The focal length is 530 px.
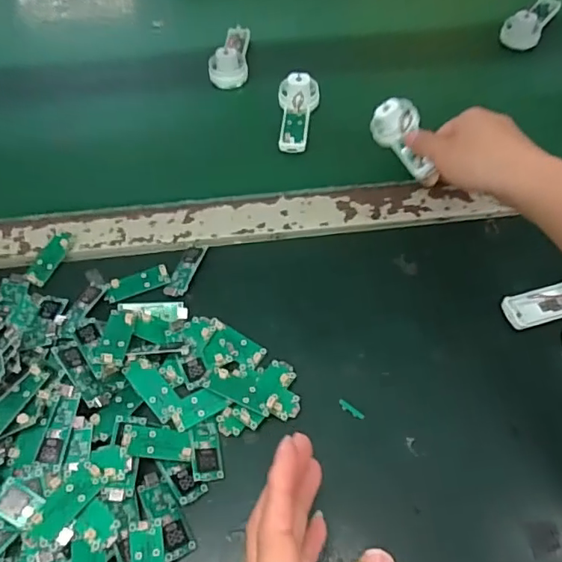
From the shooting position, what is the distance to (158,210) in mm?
453

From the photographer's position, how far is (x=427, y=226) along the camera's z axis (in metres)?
0.426

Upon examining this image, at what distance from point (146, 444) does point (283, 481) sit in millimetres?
129

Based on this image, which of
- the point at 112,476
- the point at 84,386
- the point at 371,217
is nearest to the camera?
the point at 112,476

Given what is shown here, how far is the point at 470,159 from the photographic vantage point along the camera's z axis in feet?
1.237

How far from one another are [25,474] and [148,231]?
205 mm

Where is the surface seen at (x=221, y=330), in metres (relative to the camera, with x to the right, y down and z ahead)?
(-0.043, 0.036, 0.386)

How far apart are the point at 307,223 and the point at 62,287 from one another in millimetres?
201

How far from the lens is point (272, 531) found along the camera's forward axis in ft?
0.744

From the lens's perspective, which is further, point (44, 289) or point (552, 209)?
point (44, 289)

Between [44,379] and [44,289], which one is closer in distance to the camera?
[44,379]

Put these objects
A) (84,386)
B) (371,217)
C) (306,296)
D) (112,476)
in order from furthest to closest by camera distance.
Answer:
(371,217), (306,296), (84,386), (112,476)

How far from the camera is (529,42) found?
1.864 feet

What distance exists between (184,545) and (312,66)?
497 millimetres

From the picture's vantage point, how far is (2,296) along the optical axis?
0.400 metres

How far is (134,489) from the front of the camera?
0.323 metres

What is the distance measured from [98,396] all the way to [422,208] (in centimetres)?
29.1

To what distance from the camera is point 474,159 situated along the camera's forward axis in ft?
1.228

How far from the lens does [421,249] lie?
1.388ft

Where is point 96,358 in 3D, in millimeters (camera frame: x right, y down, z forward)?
(-124, 52, 357)

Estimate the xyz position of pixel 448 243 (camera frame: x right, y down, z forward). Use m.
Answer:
(0.133, -0.030, 0.422)

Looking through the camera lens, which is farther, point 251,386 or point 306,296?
point 306,296
